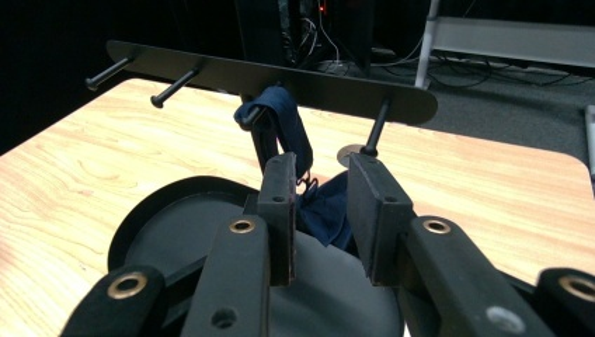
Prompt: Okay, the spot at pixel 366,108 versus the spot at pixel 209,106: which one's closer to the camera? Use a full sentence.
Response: Looking at the spot at pixel 366,108 and the spot at pixel 209,106, what sits nearer the lens is the spot at pixel 366,108.

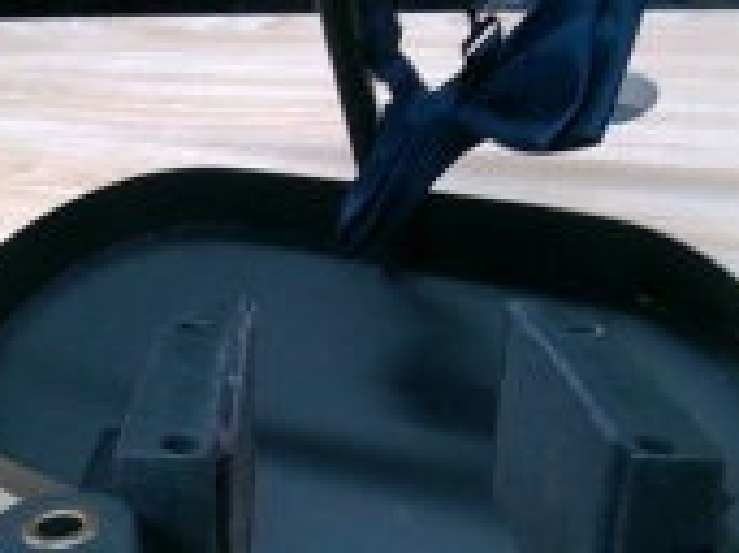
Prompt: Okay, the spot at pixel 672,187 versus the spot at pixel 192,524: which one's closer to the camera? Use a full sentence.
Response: Looking at the spot at pixel 672,187 and the spot at pixel 192,524, what sits nearer the lens is the spot at pixel 192,524.

